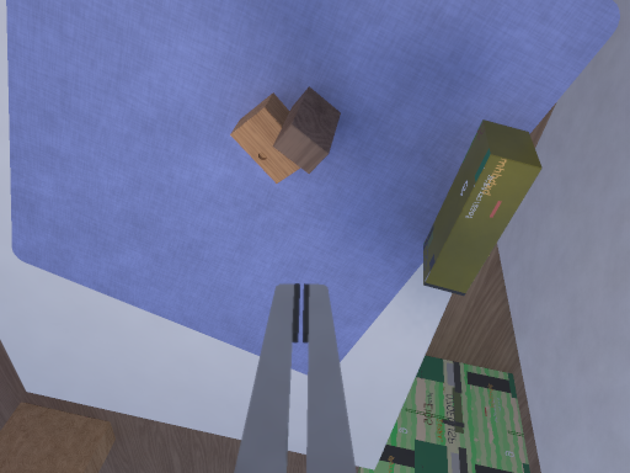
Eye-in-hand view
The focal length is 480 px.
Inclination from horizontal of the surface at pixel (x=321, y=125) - 90°
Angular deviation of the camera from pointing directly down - 40°
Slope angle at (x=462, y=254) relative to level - 0°
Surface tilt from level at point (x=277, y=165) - 0°
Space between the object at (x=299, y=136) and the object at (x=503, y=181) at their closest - 117 mm
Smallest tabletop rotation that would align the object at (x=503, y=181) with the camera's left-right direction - 78°
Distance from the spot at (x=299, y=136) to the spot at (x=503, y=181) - 161 mm
